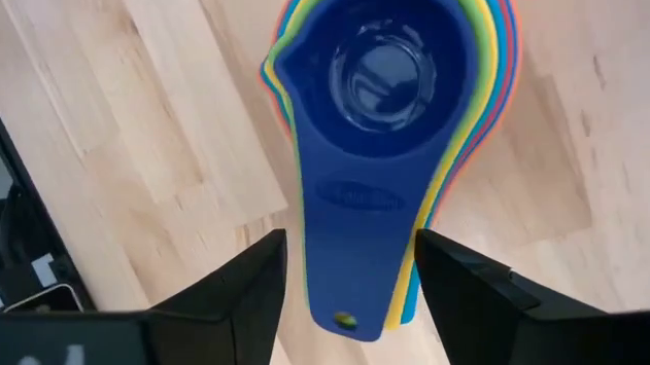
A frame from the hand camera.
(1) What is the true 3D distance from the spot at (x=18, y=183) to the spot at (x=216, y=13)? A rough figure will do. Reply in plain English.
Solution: The Euclidean distance from the spot at (x=18, y=183) to the spot at (x=216, y=13) measures 21 cm.
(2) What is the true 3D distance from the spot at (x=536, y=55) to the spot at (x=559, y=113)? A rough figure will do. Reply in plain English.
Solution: The Euclidean distance from the spot at (x=536, y=55) to the spot at (x=559, y=113) measures 3 cm.
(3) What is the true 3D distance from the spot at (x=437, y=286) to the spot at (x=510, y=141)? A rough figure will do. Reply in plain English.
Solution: The Euclidean distance from the spot at (x=437, y=286) to the spot at (x=510, y=141) measures 9 cm.
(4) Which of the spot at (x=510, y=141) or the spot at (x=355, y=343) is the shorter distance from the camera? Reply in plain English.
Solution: In the comparison between the spot at (x=510, y=141) and the spot at (x=355, y=343), the closer to the camera is the spot at (x=510, y=141).
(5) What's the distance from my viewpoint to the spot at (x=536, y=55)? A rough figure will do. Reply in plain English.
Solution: Relative to the camera, the spot at (x=536, y=55) sits at a depth of 14 cm.
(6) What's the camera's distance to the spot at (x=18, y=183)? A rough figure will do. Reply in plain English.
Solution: The distance from the camera to the spot at (x=18, y=183) comes out to 25 cm.
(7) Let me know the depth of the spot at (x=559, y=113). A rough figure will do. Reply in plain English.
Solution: The camera is separated from the spot at (x=559, y=113) by 14 cm.
